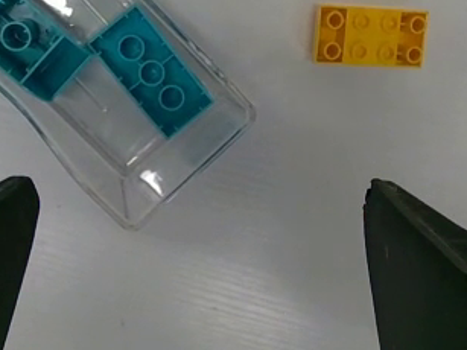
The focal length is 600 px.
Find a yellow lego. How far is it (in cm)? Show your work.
Pixel: (355, 37)
Opposite edges: (369, 64), (372, 8)
Size in pixels = √((372 - 369)² + (64 - 8)²) = 56 px
Real size ≈ 3.0 cm
Distance = focal length · real size / size in pixels = 600 · 3.0 / 56 = 32.1 cm
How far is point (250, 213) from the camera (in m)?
0.349
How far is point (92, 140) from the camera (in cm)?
32.2
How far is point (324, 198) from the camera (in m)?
0.356
